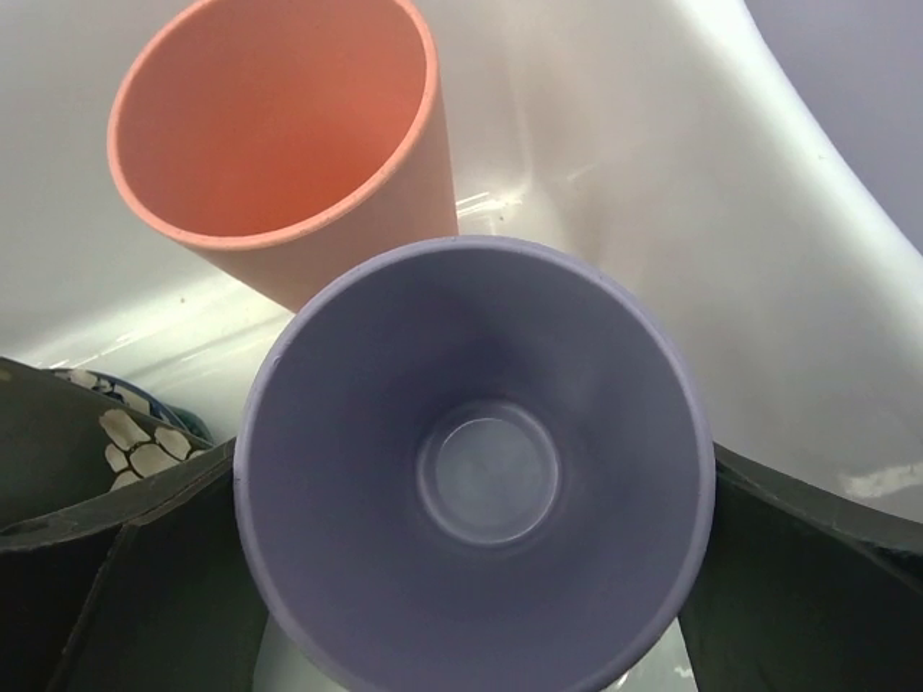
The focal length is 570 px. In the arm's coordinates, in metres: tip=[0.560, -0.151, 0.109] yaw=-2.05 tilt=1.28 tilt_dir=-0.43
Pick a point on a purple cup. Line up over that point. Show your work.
Purple cup: pixel (476, 457)
Spot straight below the gripper: (483, 447)
Error right in the image: about -0.002 m
Error up in the image: about -0.002 m
Image right, in the arm's axes = (cos(yaw), sin(yaw)) = (cos(-2.05), sin(-2.05)) = (-0.461, -0.887)
Image up, in the arm's axes = (-sin(yaw), cos(yaw)) = (0.887, -0.461)
Move = error right * image right + error up * image up = -0.002 * (-0.461, -0.887) + (-0.002) * (0.887, -0.461) = (-0.001, 0.003) m
Goal = tip + move = (0.560, -0.151) + (-0.001, 0.003) = (0.559, -0.148) m
Length of the move = sqrt((-0.001)^2 + 0.003^2) = 0.003 m
Lined up to begin with (within 0.02 m)? 0.003 < 0.02, so yes
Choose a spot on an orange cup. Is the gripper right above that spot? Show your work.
Orange cup: pixel (280, 143)
Spot straight below the gripper: (483, 447)
Error right in the image: about -0.062 m
Error up in the image: about 0.096 m
Image right, in the arm's axes = (cos(yaw), sin(yaw)) = (cos(-2.05), sin(-2.05)) = (-0.461, -0.887)
Image up, in the arm's axes = (-sin(yaw), cos(yaw)) = (0.887, -0.461)
Move = error right * image right + error up * image up = -0.062 * (-0.461, -0.887) + 0.096 * (0.887, -0.461) = (0.114, 0.011) m
Goal = tip + move = (0.560, -0.151) + (0.114, 0.011) = (0.674, -0.140) m
Length of the move = sqrt(0.114^2 + 0.011^2) = 0.115 m
Lined up (within 0.02 m)? 0.115 >= 0.02, so no
